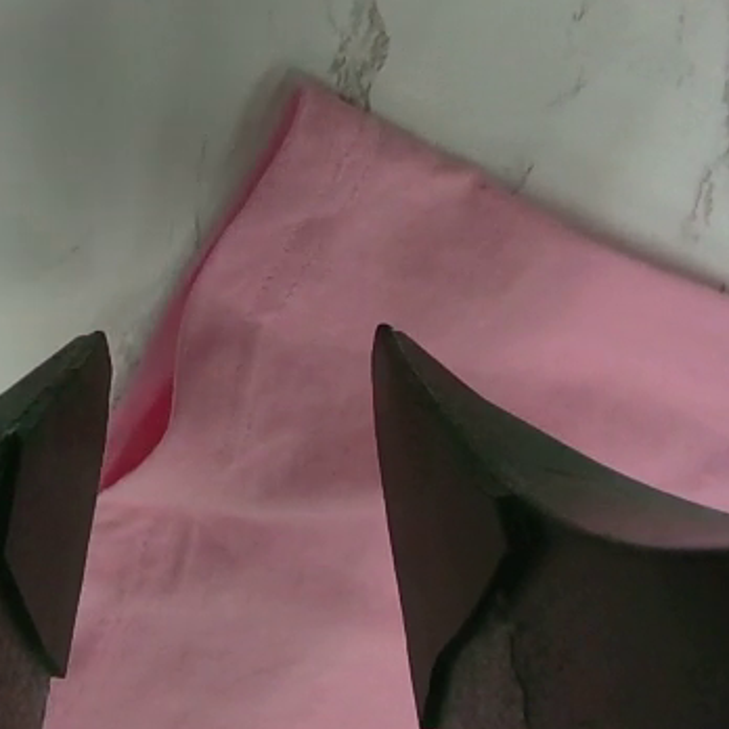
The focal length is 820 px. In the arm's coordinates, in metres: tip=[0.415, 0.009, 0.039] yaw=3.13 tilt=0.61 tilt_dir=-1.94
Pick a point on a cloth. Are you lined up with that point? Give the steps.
Cloth: at (298, 355)
Where the gripper would land if lowered vertically: (208, 304)
Offset right in the image ≈ 0.020 m
Offset up in the image ≈ -0.015 m
Image right, in the arm's axes = (cos(yaw), sin(yaw)) = (cos(3.13), sin(3.13)) = (-1.000, 0.012)
Image up, in the arm's axes = (-sin(yaw), cos(yaw)) = (-0.012, -1.000)
Move = offset right × image right + offset up × image up = 0.020 × (-1.000, 0.012) + (-0.015) × (-0.012, -1.000) = (-0.020, 0.015) m
Target = tip + move = (0.415, 0.009) + (-0.020, 0.015) = (0.395, 0.024) m
Distance to move = √((-0.020)² + 0.015²) = 0.025 m
Lined up (within 0.02 m)? 0.025 ≥ 0.02, so no
